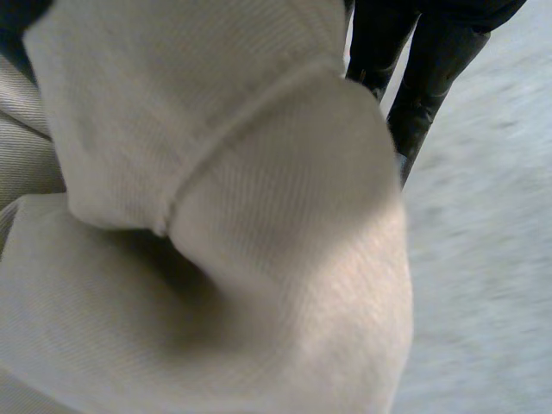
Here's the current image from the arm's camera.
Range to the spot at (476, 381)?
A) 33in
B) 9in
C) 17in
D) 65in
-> C
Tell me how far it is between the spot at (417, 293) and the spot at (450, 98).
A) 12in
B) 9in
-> A
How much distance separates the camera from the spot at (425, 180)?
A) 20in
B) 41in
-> A
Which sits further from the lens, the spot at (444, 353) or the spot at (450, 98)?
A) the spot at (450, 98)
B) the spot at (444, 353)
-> A
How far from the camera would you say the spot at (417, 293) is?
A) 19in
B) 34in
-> A
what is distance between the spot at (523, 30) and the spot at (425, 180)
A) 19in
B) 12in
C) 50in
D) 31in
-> B
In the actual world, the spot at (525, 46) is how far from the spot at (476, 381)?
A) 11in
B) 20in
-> B
